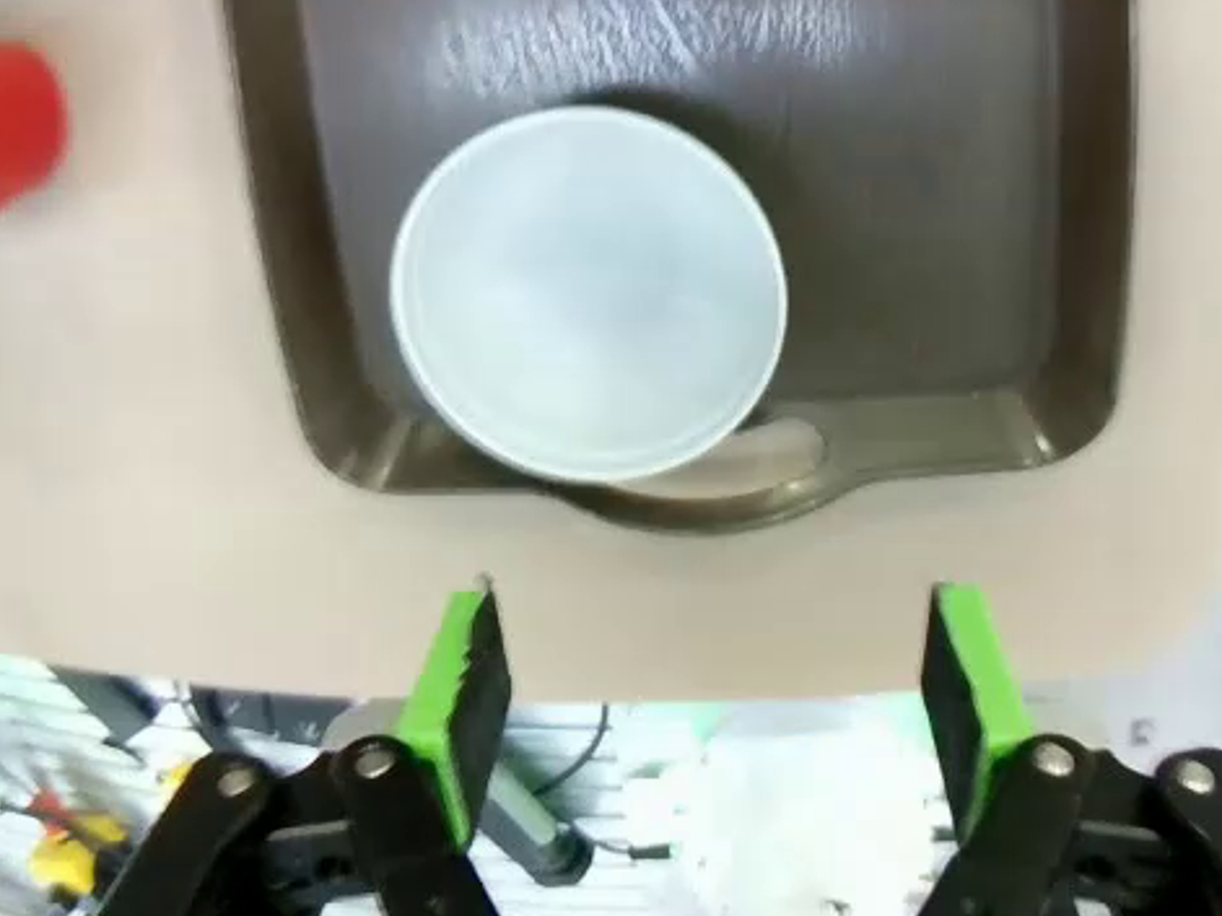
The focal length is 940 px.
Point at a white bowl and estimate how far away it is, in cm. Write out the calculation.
Position in the image: (590, 291)
Opposite edges: (390, 294), (784, 294)
Size in the image = 784 - 390 = 394 px
Real size ~ 11.8 cm
Depth = focal length * real size / size in the image = 940 * 11.8 / 394 = 28.2 cm
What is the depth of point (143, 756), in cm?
63.0
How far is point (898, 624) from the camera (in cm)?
37.5
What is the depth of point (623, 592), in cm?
37.2
